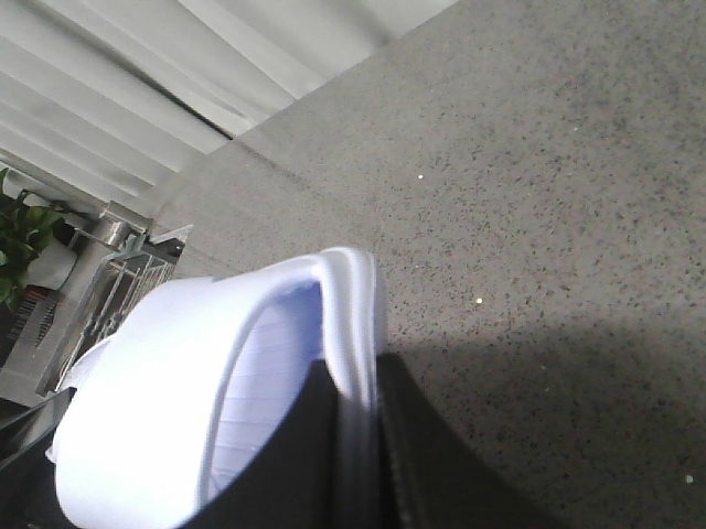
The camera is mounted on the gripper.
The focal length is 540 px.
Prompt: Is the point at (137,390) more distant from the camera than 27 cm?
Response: nope

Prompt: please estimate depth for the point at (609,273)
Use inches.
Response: about 11.4 in

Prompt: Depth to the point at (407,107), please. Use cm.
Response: about 54.9 cm

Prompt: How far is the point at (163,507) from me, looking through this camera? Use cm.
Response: about 12.7 cm

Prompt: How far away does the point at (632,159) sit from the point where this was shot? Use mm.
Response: about 313 mm

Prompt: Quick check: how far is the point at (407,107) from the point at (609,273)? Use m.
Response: about 0.315 m

